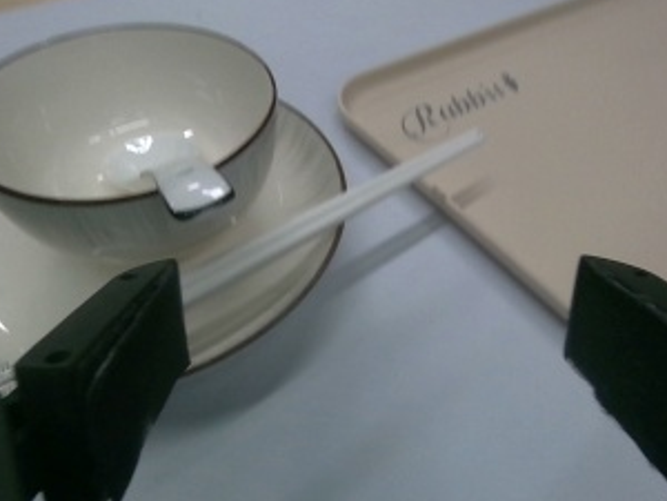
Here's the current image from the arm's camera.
The bowl located at (x=114, y=128) or the white spoon located at (x=185, y=183), farther from camera? Tell me briefly.
Answer: The bowl, I'd say.
How far apart, point to point, are the bowl located at (x=114, y=128) and the white spoon located at (x=185, y=183)? Tell me briefly.
Answer: Somewhere around 11.6 centimeters.
How distant is the surface at (x=43, y=295) from the surface at (x=267, y=268)? Answer in a sentence.
Answer: I'd say 9.5 centimeters.
is the surface at (x=152, y=214) nearer to camera compared to the surface at (x=290, y=268)
Write 1 for yes and 0 for no.
Answer: 1
Q: distance between the surface at (x=356, y=87) and the surface at (x=85, y=230)? Tell me briefly.
Answer: Around 20.0 centimeters.
Find the distance between the surface at (x=290, y=268) and the surface at (x=134, y=128). Tell me briefly.
Answer: About 10.2 centimeters apart.
How far does the camera sit from the surface at (x=85, y=230)? Answer in a sentence.
Answer: It's roughly 15.4 centimeters from the lens.
Along the viewing direction, how far away is the surface at (x=134, y=128)? Answer in a sentence.
Answer: Its depth is about 22.6 centimeters.
